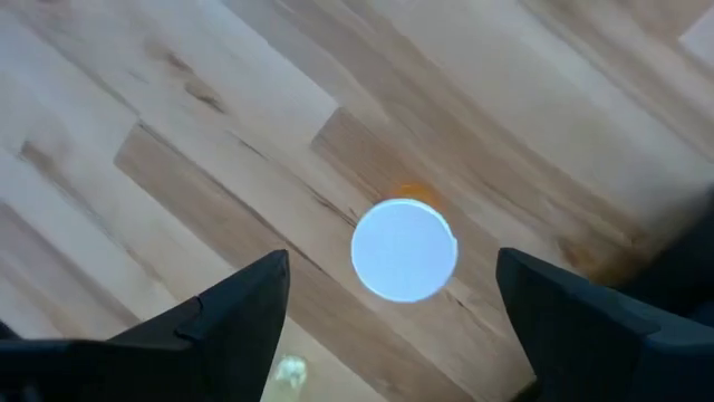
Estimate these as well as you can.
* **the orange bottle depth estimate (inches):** 6.0
